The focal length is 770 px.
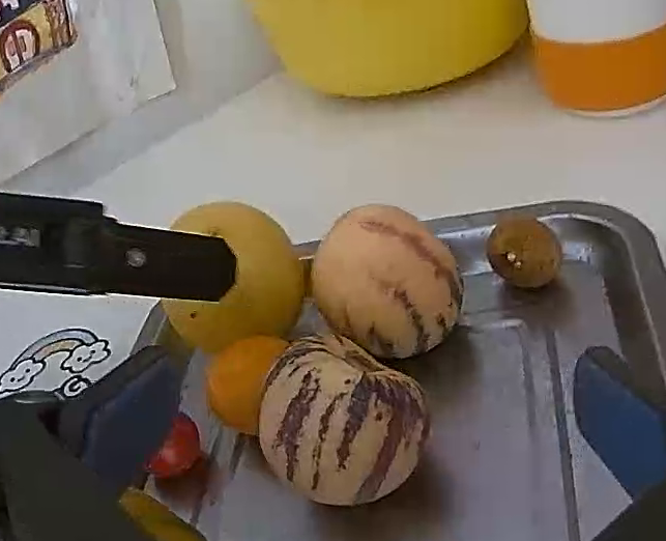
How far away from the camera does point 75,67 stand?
1.457 feet

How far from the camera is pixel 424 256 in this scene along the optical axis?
244mm

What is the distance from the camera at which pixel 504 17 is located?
1.346 feet

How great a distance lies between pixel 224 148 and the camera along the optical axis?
0.46 meters

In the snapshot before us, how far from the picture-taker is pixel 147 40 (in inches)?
18.68

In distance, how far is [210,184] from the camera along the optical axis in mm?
429

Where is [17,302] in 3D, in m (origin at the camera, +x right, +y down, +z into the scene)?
(-0.164, 0.020, 0.380)

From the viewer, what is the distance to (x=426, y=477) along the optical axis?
0.22m

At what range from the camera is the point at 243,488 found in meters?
0.24

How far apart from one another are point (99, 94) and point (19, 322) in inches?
6.61

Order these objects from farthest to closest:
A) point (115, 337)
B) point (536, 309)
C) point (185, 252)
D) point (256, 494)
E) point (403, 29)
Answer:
point (403, 29), point (115, 337), point (536, 309), point (256, 494), point (185, 252)

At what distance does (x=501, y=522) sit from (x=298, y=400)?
0.06 metres

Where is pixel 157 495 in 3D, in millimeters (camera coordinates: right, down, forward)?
(-57, 75, 243)

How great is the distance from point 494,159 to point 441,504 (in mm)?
200

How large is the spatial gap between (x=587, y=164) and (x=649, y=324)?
0.12 metres

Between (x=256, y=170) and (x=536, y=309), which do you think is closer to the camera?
(x=536, y=309)

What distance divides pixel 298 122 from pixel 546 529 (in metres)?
0.32

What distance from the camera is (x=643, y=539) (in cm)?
6.3

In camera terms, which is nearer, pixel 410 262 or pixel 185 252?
pixel 185 252

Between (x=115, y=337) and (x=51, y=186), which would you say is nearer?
(x=115, y=337)

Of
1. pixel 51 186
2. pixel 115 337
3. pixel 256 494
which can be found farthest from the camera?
pixel 51 186

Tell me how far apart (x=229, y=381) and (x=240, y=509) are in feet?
0.14

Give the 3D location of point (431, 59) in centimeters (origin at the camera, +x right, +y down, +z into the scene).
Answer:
(5.4, -11.7, 41.6)
